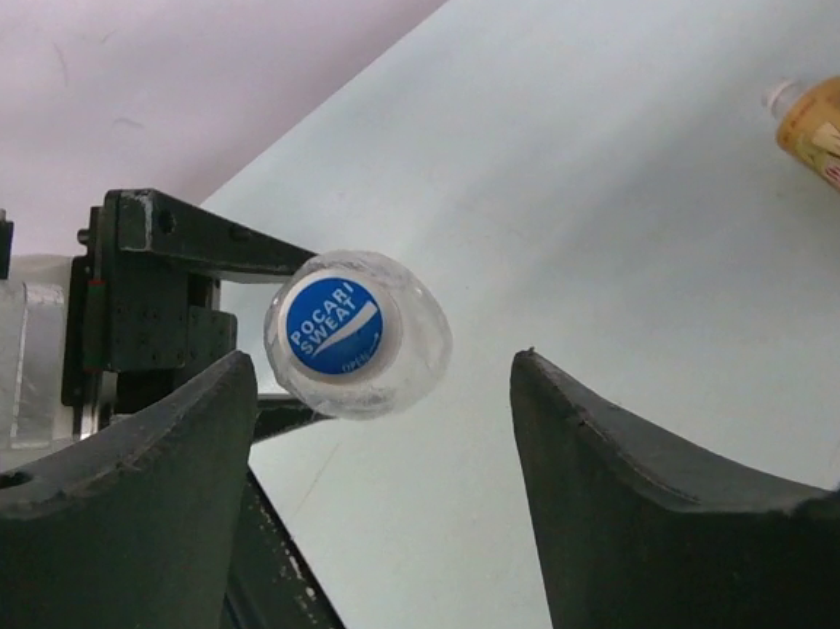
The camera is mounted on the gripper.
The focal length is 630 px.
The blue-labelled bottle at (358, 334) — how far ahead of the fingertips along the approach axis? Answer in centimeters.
0.8 centimeters
